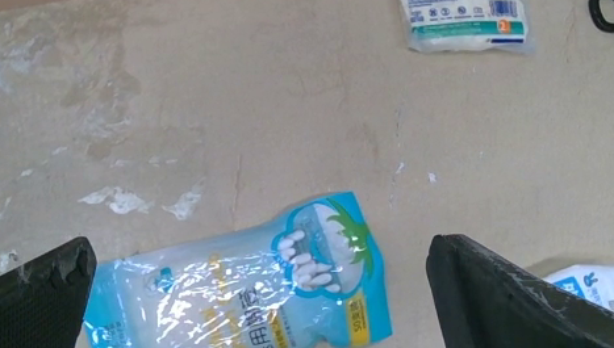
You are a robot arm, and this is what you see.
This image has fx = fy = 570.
Point (537,66) and point (44,265) differ in depth, and the closer of them is point (44,265).
The scene depth at point (518,79) is 15 inches.
Of point (525,42) and point (225,332), the camera is closer to point (225,332).
The z-distance from the camera to point (230,116) is 14 inches.
Along the camera's viewing axis, point (186,172) is 14 inches out.
From point (186,172) to point (225,332) it is 4 inches.
